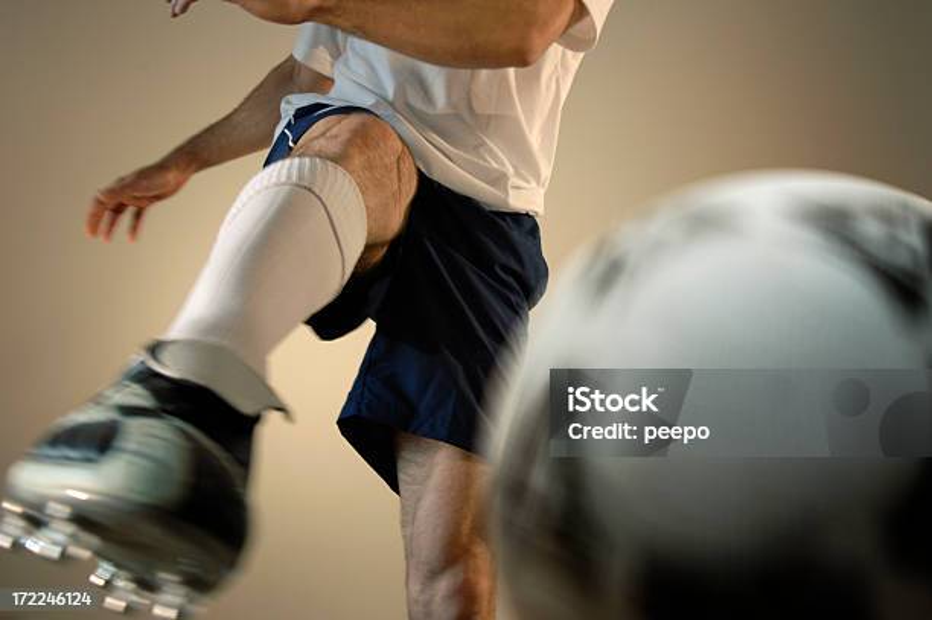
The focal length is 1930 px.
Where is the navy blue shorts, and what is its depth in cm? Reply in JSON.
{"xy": [431, 314], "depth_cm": 283.5}
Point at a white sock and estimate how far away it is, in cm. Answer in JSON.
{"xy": [276, 258], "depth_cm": 226.7}
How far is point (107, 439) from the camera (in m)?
2.057
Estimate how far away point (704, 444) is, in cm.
187.2
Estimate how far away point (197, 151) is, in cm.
305.5
